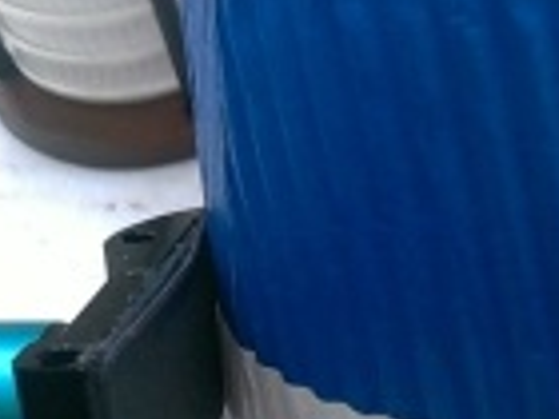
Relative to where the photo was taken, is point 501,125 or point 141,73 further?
point 141,73

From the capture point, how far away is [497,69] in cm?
6.2

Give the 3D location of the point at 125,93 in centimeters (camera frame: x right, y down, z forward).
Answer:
(-4.2, -3.2, 25.5)

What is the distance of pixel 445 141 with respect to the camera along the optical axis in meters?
0.065

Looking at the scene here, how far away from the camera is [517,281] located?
6.9cm

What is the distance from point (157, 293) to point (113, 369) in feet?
0.039

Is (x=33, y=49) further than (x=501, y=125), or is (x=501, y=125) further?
(x=33, y=49)

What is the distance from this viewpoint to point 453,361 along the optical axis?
72mm

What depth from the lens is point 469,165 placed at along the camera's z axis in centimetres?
6.5

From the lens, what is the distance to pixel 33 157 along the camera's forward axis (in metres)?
0.267

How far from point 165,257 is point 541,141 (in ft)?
0.142

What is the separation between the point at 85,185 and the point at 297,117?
19.6 centimetres

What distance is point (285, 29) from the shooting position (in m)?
0.066

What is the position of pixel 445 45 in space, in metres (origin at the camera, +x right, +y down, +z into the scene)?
(0.012, -0.012, 0.062)

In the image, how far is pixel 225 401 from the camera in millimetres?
98

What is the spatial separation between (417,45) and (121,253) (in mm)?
45

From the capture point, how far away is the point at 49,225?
249 mm

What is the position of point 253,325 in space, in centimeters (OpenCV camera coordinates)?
(-0.2, 1.1, 8.4)

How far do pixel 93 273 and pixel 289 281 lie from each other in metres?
0.166

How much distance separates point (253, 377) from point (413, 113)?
35mm
